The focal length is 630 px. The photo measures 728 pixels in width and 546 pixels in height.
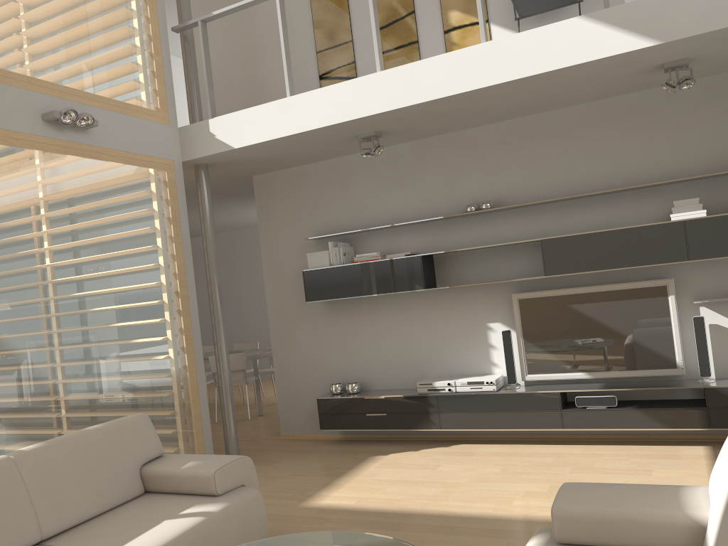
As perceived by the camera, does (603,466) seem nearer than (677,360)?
Yes

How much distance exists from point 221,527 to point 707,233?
3726 millimetres

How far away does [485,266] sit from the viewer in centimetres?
545

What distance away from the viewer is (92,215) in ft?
15.0

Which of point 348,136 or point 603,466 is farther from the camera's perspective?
point 348,136

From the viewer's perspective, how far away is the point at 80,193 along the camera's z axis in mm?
4496

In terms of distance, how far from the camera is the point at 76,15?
464 cm

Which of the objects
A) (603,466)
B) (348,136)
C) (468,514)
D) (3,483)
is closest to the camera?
(3,483)

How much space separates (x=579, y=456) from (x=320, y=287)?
8.60ft

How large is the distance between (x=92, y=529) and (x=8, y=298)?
165 cm

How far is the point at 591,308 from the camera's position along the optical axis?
16.4ft

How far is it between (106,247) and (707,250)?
14.2ft

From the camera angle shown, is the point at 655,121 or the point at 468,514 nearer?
the point at 468,514

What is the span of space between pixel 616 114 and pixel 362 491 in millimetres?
3465

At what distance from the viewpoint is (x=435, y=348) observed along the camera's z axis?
568 cm

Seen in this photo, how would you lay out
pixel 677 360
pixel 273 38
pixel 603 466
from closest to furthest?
pixel 603 466, pixel 677 360, pixel 273 38

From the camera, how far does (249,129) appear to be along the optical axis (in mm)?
5159

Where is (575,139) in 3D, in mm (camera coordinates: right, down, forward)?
(1710, -1078, 5098)

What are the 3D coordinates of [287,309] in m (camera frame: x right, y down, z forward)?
(-0.77, 0.37, 6.36)

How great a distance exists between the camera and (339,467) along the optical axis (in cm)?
514

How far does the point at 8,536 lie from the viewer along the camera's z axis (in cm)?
281

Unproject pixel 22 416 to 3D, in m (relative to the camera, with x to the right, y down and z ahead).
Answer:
(-2.12, 0.89, 3.92)

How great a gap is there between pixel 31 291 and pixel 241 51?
11.6 ft
